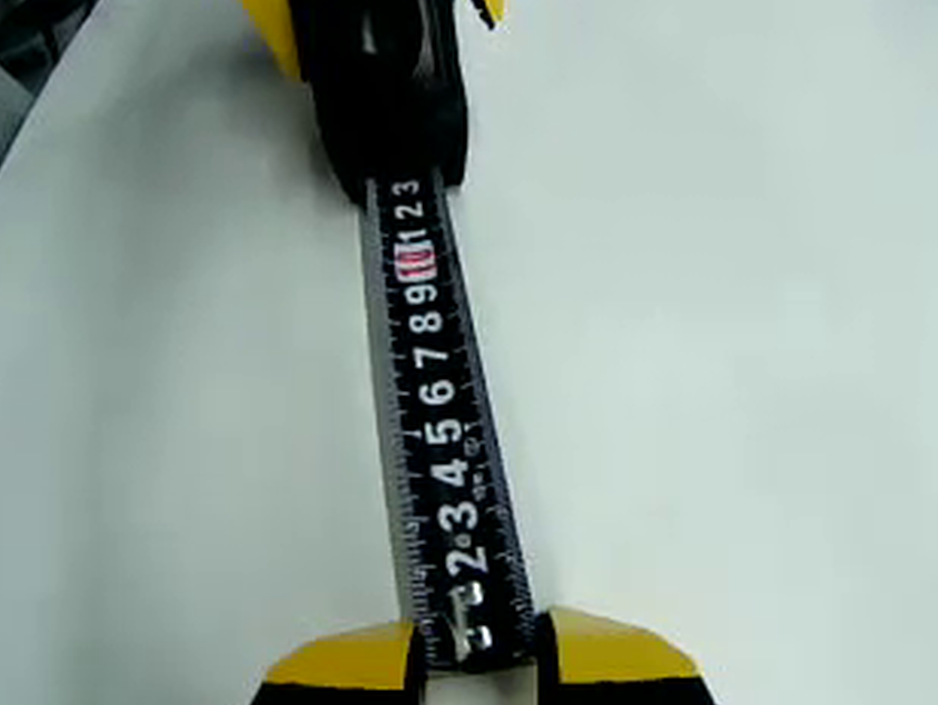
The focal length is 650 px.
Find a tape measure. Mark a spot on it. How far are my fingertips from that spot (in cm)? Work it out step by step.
Where the fingertips would meet: at (478, 612), depth ≈ 12.5 cm
Tape measure: at (459, 560), depth ≈ 12.1 cm
Forward = object depth - fingertip depth = 12.1 - 12.5 = -0.4 cm
Right of the fingertips ≈ -0.4 cm
Down from the fingertips ≈ -1.4 cm
Total distance = sqrt(forward^2 + right^2 + down^2) = sqrt((-0.4)^2 + (-0.4)^2 + (-1.4)^2) = 1.5 cm
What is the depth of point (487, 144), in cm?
21.2
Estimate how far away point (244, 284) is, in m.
0.18
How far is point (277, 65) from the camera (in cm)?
25.8
